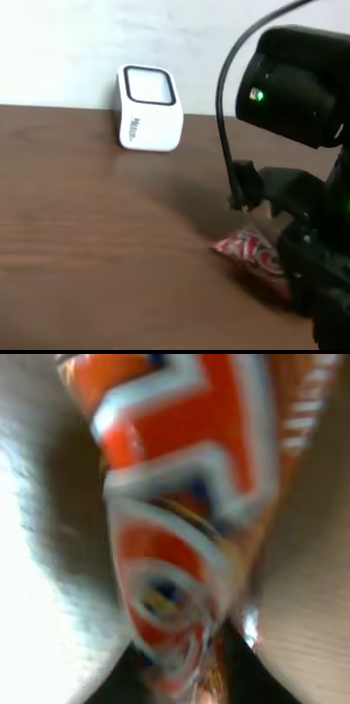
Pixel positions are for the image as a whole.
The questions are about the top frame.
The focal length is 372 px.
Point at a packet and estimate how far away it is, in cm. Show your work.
Position in the image: (244, 251)
Edges: (251, 272), (269, 244)
Apparent span = sqrt((269 - 251)^2 + (272 - 244)^2) = 33 px
Real span: about 3.2 cm
Distance = focal length * real span / apparent span = 372 * 3.2 / 33 = 36.1 cm
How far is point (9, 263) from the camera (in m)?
0.32
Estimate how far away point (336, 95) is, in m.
0.22
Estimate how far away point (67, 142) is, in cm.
51.1
